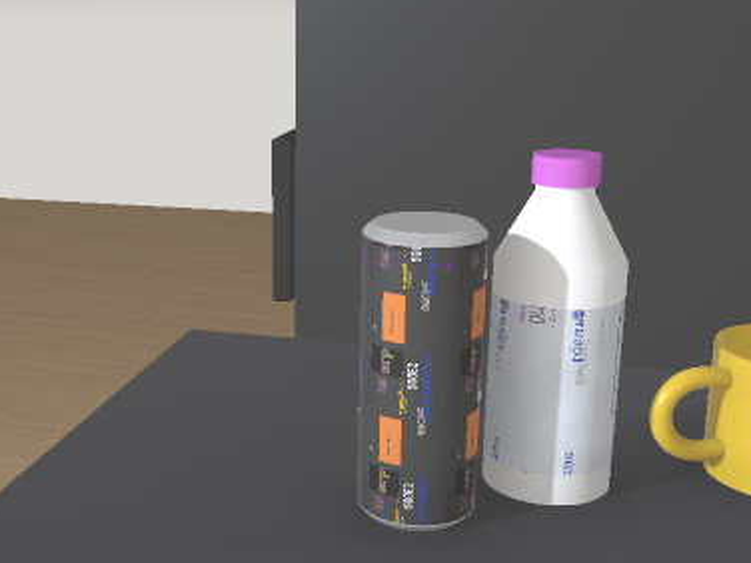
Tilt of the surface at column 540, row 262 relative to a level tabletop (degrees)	63
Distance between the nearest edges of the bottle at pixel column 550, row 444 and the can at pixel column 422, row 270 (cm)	1.8
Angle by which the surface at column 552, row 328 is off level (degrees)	90
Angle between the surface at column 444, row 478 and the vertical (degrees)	0
